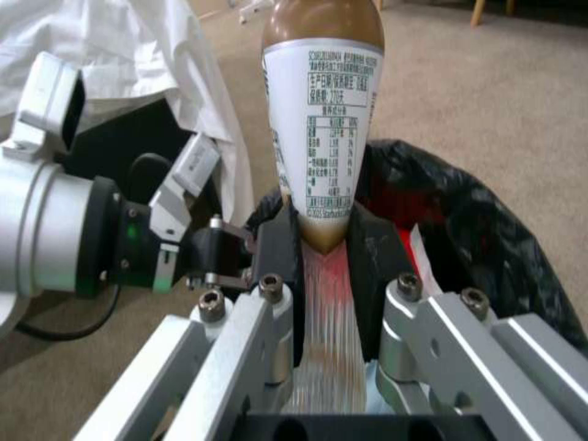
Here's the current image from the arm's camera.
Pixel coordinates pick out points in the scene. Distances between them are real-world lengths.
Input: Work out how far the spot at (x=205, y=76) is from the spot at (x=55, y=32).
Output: 248 millimeters
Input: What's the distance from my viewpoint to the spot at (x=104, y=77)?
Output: 534 millimeters
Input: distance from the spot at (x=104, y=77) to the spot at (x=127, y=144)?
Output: 112 millimeters
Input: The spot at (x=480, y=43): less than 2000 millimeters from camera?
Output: yes
